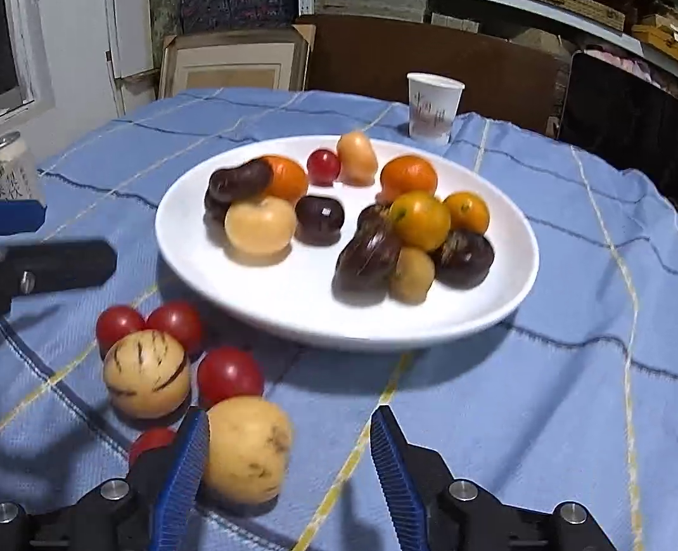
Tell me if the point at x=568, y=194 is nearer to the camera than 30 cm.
No.
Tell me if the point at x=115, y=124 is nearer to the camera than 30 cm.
No.
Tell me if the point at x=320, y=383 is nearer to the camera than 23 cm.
Yes.
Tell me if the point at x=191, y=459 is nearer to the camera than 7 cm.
No.
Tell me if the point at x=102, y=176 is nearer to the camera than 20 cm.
No.
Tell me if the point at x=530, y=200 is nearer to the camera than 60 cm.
Yes.
